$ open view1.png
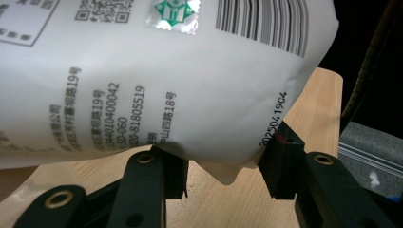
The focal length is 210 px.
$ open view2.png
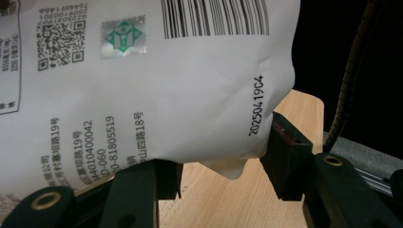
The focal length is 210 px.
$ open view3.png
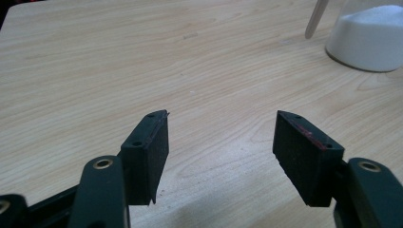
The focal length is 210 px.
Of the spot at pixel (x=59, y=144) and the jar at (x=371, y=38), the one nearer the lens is the spot at pixel (x=59, y=144).
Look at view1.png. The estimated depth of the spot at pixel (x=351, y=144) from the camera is 43.0 inches.
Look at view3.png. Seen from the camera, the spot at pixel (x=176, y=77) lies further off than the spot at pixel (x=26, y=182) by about 3.2 inches.
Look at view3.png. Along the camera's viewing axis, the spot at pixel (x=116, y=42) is 10.7 inches out.
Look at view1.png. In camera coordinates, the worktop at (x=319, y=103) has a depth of 11.1 inches.
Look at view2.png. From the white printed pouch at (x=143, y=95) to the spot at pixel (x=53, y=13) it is 1.4 inches.
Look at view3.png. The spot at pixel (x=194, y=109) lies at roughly 7.1 inches from the camera.
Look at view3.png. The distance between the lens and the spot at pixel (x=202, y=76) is 8.5 inches.
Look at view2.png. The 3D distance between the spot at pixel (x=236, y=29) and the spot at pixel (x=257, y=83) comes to 0.7 inches.
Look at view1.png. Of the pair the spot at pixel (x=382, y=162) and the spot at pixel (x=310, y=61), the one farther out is the spot at pixel (x=382, y=162).
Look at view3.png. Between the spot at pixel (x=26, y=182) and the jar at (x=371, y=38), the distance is 12.2 inches.
